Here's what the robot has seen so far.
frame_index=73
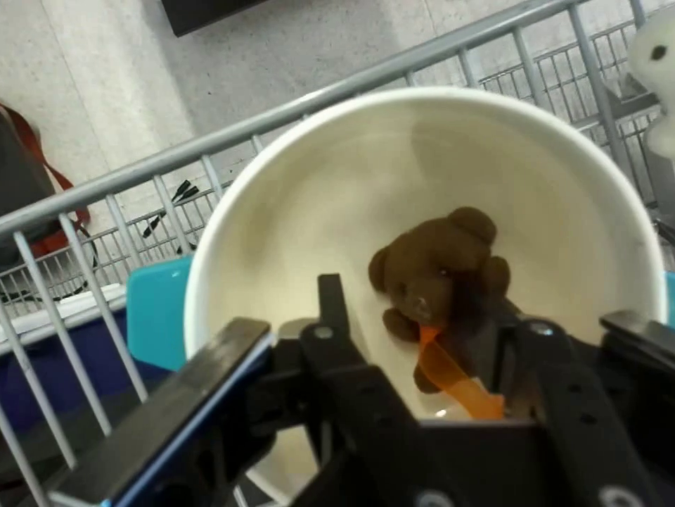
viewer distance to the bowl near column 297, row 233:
175mm
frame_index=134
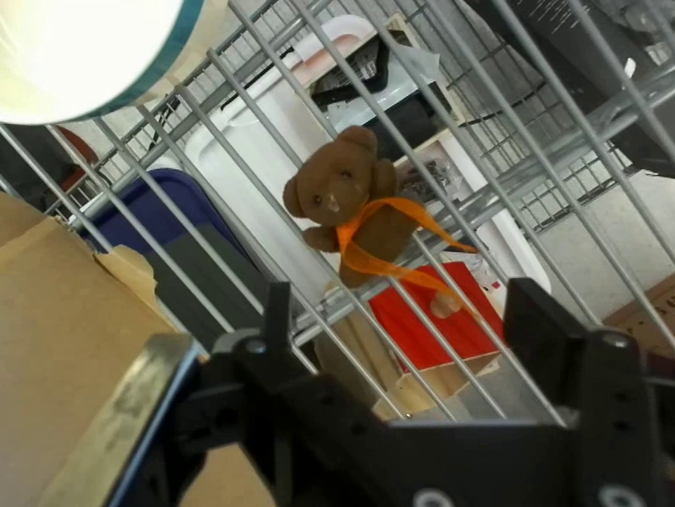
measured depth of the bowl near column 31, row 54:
197mm
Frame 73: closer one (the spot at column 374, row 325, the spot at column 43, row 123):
the spot at column 374, row 325
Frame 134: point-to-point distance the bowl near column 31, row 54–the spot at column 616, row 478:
229mm
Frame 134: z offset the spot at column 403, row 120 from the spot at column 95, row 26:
355mm
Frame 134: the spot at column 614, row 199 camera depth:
820mm
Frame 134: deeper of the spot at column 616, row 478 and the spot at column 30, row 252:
the spot at column 30, row 252
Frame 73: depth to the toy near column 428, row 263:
171mm
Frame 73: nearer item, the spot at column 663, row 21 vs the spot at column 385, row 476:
the spot at column 385, row 476
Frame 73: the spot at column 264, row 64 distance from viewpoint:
809mm
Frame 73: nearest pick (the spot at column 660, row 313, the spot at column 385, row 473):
the spot at column 385, row 473
